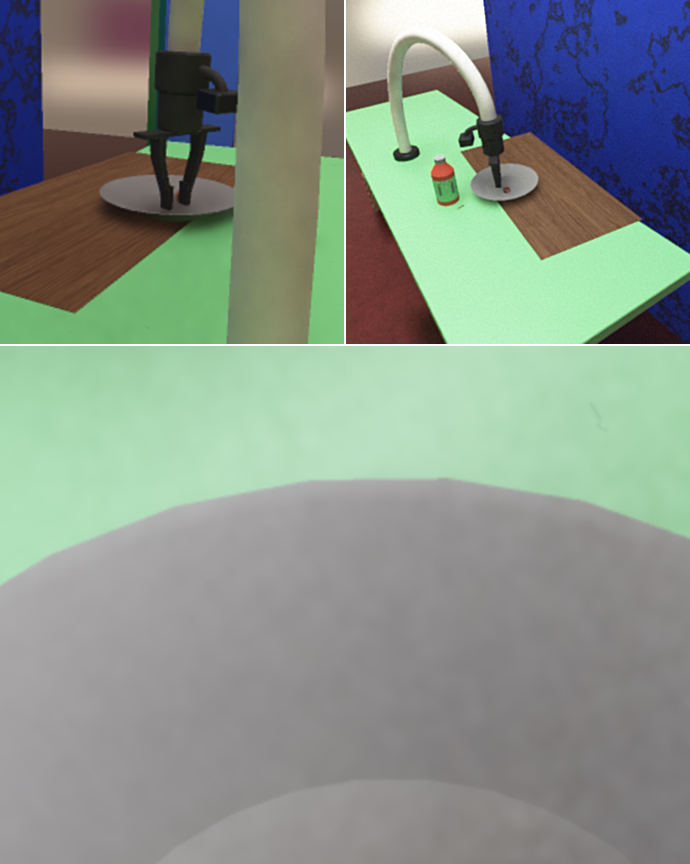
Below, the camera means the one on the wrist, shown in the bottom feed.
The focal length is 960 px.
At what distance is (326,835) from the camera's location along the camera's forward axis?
0.458 feet

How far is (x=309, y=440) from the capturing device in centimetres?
14.2

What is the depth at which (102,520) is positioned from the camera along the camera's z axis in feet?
0.477

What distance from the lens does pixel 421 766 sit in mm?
137

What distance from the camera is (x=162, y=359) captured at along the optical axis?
0.143 metres
